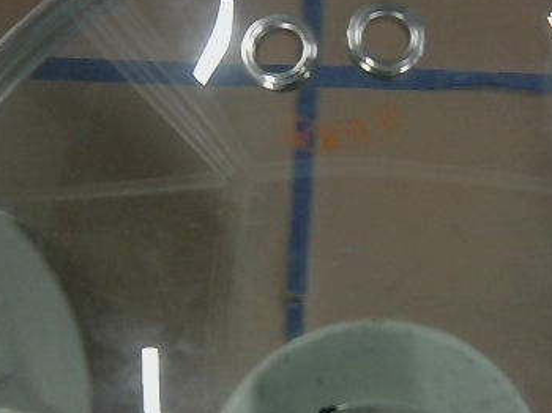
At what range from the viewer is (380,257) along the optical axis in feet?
1.040

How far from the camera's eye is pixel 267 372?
0.142m

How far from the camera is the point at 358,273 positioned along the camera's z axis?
1.039ft

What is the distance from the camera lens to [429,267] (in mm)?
321

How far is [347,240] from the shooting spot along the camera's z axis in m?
0.312

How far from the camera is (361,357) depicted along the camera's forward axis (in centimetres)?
14.4

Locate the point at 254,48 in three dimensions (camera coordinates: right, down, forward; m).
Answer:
(-0.007, -0.052, 0.243)

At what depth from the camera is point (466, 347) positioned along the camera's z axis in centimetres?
14.0

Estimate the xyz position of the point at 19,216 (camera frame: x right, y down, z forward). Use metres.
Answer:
(-0.075, 0.003, 0.221)

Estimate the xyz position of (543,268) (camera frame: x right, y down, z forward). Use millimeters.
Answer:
(119, 28, 317)

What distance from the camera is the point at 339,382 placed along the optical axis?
0.477 feet

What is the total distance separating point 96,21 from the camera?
149mm
